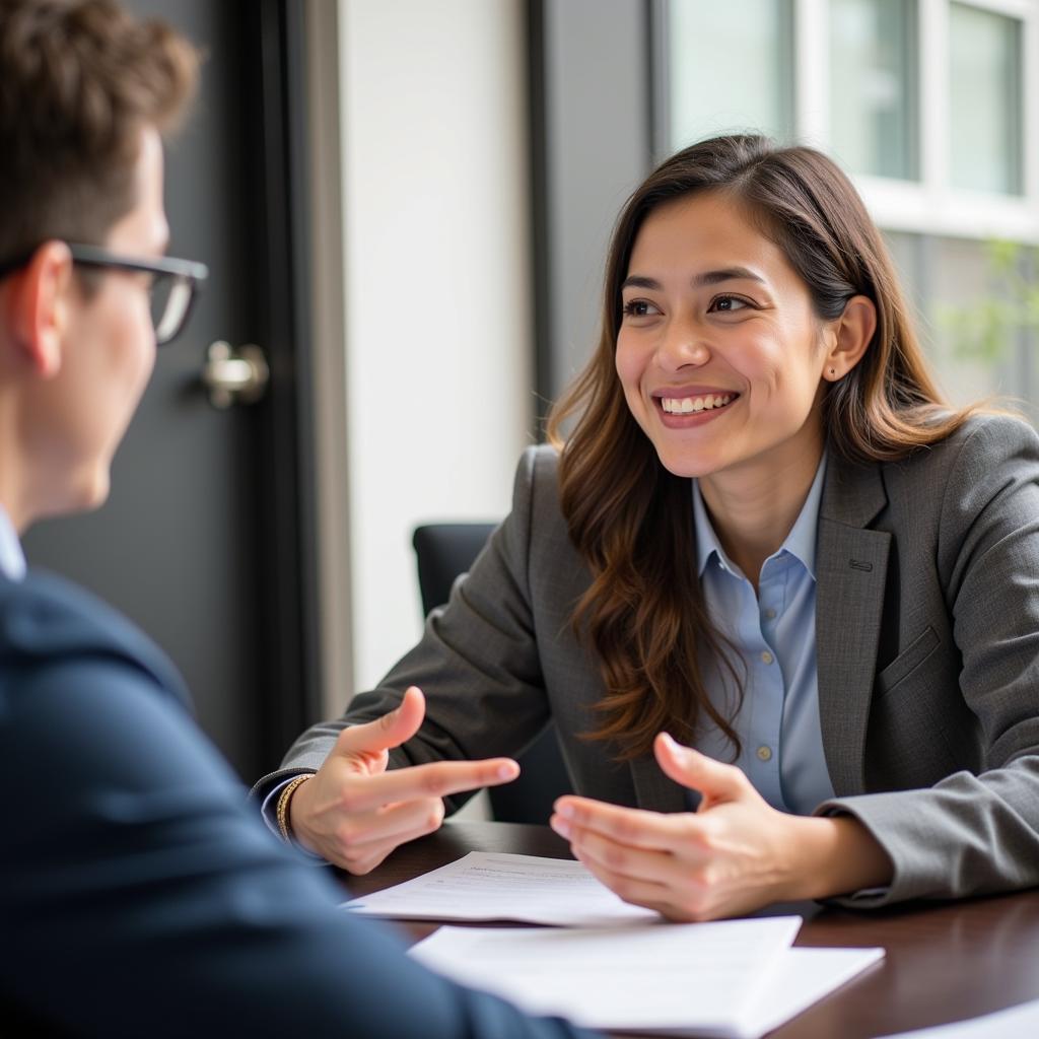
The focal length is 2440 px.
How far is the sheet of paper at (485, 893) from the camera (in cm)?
134.9
